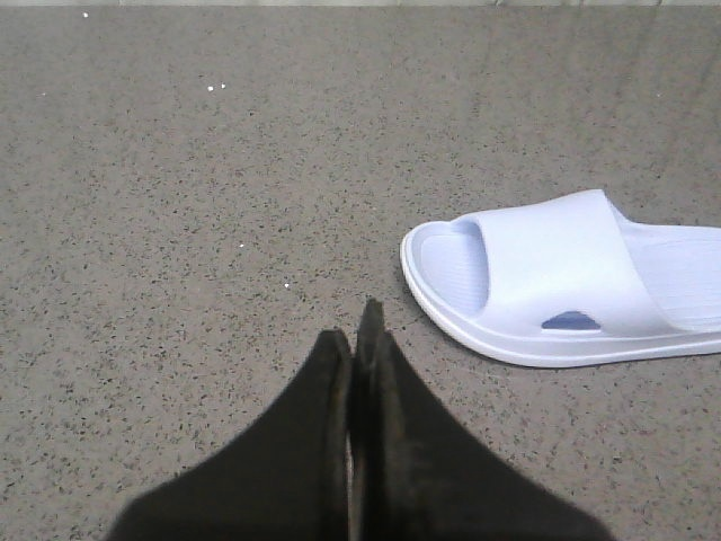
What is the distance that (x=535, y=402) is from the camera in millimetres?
300

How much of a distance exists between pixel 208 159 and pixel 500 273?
25.6 centimetres

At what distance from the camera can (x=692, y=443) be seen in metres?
0.284

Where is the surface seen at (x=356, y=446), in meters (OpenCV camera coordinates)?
(-0.001, 0.039, 0.108)

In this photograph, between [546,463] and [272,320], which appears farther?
[272,320]

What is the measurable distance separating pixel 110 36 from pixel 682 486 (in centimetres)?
62.8

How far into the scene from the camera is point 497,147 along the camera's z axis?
18.16 inches

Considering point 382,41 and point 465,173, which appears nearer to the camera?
point 465,173

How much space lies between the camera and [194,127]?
0.476 metres

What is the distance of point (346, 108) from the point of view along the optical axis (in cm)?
50.0

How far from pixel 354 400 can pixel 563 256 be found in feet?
0.748

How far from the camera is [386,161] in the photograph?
17.56 inches

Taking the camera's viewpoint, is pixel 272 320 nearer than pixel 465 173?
Yes

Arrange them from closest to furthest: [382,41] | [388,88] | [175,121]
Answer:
[175,121]
[388,88]
[382,41]

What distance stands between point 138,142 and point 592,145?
377mm

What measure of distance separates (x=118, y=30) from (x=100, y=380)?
0.440 meters

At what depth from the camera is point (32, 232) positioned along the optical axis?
1.262 ft

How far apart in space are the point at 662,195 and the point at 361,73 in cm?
29.0

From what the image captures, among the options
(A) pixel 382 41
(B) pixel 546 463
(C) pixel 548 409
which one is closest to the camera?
(B) pixel 546 463

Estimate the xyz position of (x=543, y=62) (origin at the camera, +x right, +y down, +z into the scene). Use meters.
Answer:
(0.185, -0.186, 0.565)

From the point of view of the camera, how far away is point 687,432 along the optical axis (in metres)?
0.289

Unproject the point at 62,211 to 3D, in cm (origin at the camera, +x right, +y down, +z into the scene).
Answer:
(-21.5, -2.5, 40.0)

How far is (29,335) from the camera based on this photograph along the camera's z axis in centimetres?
32.6
